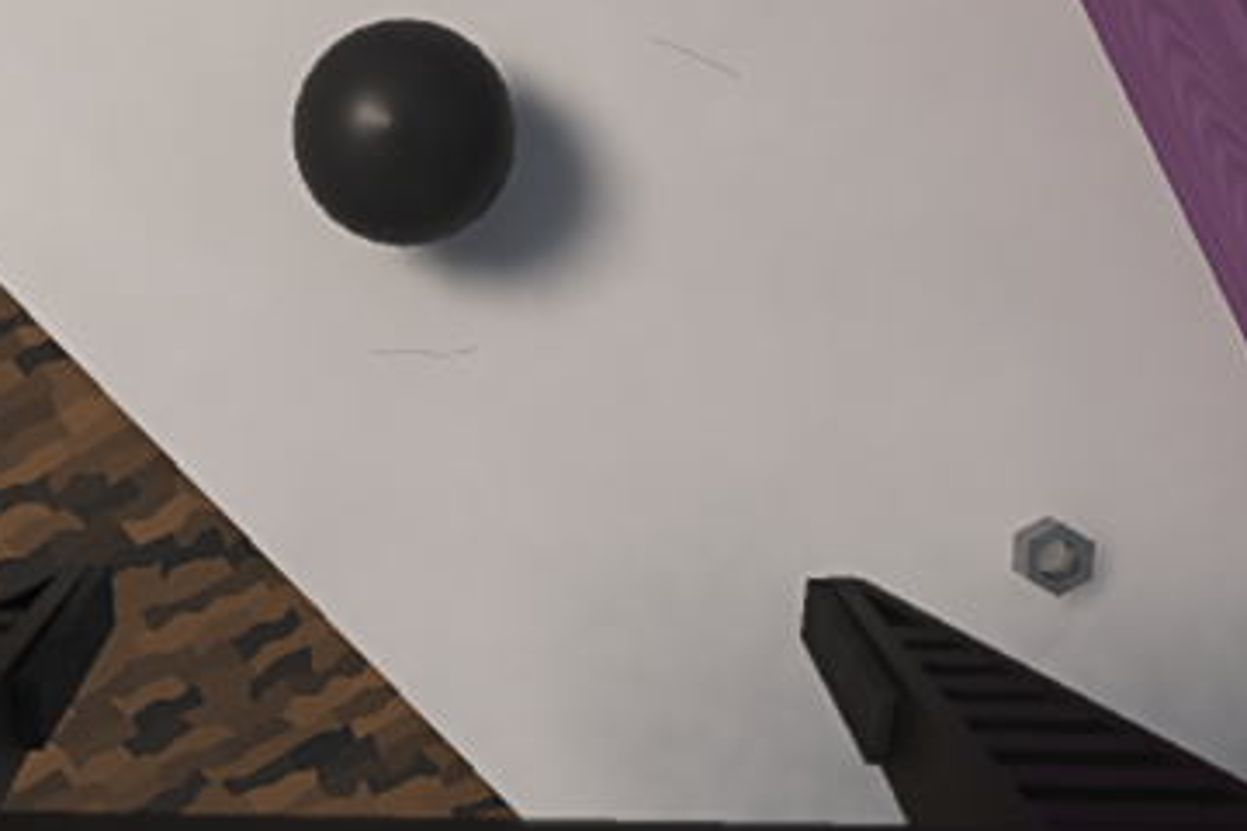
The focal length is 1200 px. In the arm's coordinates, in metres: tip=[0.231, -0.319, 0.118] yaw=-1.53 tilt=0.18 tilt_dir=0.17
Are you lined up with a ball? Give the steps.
Ball: pixel (403, 133)
Going straight down, the gripper lands at: (476, 425)
Gap right in the image ≈ -0.013 m
Gap up in the image ≈ 0.054 m
Image right, in the arm's axes = (cos(yaw), sin(yaw)) = (cos(-1.53), sin(-1.53)) = (0.041, -0.999)
Image up, in the arm's axes = (-sin(yaw), cos(yaw)) = (0.999, 0.041)
Move = gap right · image right + gap up · image up = -0.013 · (0.041, -0.999) + 0.054 · (0.999, 0.041) = (0.053, 0.015) m
Goal = tip + move = (0.231, -0.319) + (0.053, 0.015) = (0.284, -0.304) m
Length of the move = √(0.053² + 0.015²) = 0.055 m
Lined up (within 0.02 m)? 0.055 ≥ 0.02, so no
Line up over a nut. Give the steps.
Nut: pixel (1072, 562)
Going straight down, the gripper lands at: (476, 425)
Gap right in the image ≈ 0.118 m
Gap up in the image ≈ -0.024 m
Image right, in the arm's axes = (cos(yaw), sin(yaw)) = (cos(-1.53), sin(-1.53)) = (0.041, -0.999)
Image up, in the arm's axes = (-sin(yaw), cos(yaw)) = (0.999, 0.041)
Move = gap right · image right + gap up · image up = 0.118 · (0.041, -0.999) + (-0.024) · (0.999, 0.041) = (-0.019, -0.119) m
Goal = tip + move = (0.231, -0.319) + (-0.019, -0.119) = (0.212, -0.438) m
Length of the move = √((-0.019)² + (-0.119)²) = 0.121 m
Lined up before moving (within 0.02 m)? 0.121 ≥ 0.02, so no
